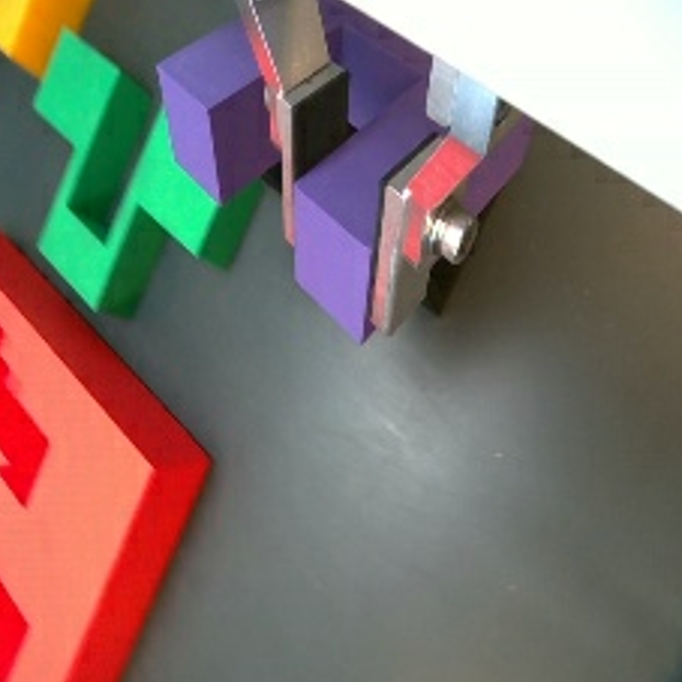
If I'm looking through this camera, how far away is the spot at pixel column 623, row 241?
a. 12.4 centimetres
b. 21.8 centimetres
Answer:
b.
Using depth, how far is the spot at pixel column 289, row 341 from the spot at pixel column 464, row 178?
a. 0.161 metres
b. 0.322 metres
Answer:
a.
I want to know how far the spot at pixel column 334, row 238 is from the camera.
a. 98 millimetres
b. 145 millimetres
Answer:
b.
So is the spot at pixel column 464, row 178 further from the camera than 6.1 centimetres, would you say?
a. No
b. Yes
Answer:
b.
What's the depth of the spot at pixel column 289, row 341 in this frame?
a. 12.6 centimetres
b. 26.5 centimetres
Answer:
b.
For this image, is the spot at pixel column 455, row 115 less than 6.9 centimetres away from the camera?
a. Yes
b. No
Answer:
b.
